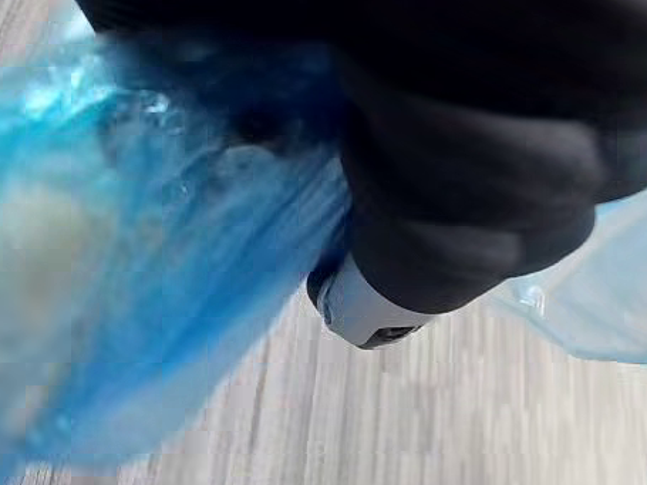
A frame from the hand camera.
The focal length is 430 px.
For the spot at pixel (110, 68) and the spot at pixel (384, 410), which is farther from the camera? Answer: The spot at pixel (384, 410)
The spot at pixel (360, 103) is how far from the camera in cm? Answer: Approximately 6.7 centimeters
Quick one: depth of the spot at pixel (609, 134) in cm? Answer: Approximately 5.8 centimeters
Which has more distance from the camera: the spot at pixel (124, 420) or the spot at pixel (53, 413)? Answer: The spot at pixel (124, 420)
I'd like the distance from the camera to the spot at pixel (505, 226). (in cm) Answer: Approximately 7.1 centimeters
I want to know how far the spot at pixel (609, 134) is from the spot at pixel (384, 410). (in cm) Answer: Approximately 99.9 centimeters
